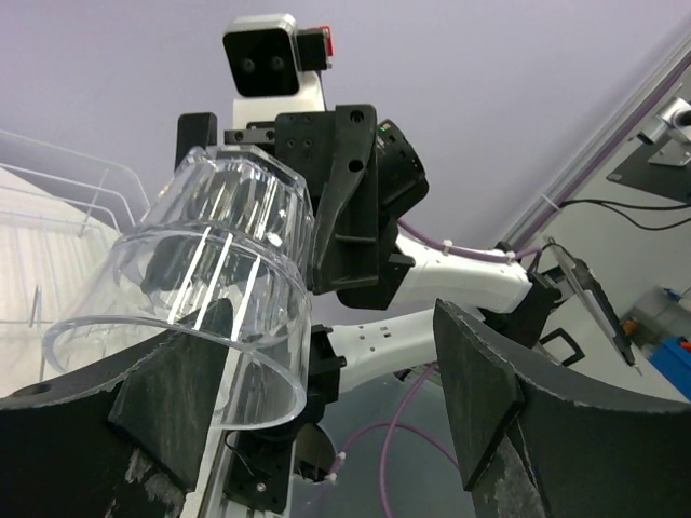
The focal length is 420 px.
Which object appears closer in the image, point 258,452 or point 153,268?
point 153,268

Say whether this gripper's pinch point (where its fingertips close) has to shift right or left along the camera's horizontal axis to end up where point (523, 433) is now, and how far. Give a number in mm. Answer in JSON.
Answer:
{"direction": "right", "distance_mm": 39}

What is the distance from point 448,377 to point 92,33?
694 mm

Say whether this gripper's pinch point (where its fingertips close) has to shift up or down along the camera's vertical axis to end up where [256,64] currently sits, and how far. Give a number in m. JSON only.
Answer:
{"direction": "up", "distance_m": 0.143}

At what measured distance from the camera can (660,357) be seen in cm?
225.0

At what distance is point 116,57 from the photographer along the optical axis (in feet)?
1.948

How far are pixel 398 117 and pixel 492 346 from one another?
1.896 feet

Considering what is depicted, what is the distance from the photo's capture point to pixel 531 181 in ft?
2.230

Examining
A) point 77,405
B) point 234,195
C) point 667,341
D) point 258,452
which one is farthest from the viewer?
point 667,341

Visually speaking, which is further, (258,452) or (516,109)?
(516,109)

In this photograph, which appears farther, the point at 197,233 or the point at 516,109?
the point at 516,109

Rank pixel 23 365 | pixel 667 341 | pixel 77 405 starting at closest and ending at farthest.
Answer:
pixel 77 405
pixel 23 365
pixel 667 341

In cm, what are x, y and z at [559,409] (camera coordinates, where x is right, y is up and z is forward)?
(3.1, -2.2, 6.2)

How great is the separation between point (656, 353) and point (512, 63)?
2.338 m

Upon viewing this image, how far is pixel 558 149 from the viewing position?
2.157ft

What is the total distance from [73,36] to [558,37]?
67.9 centimetres

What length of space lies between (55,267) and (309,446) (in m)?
0.392

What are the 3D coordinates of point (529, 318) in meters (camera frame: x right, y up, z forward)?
(0.204, -0.065, 0.483)

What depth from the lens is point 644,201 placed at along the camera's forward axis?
0.720 m

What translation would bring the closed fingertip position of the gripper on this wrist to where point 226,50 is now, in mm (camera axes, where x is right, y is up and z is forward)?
(-66, 149, 97)

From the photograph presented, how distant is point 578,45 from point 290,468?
684 mm

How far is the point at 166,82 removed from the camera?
611 mm

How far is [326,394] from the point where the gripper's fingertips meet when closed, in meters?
0.326

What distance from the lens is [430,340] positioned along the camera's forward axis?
480mm

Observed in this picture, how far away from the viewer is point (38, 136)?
63.5 cm

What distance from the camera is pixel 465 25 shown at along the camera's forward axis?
575 mm

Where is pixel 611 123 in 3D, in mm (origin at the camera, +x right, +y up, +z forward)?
(392, 210, 629)
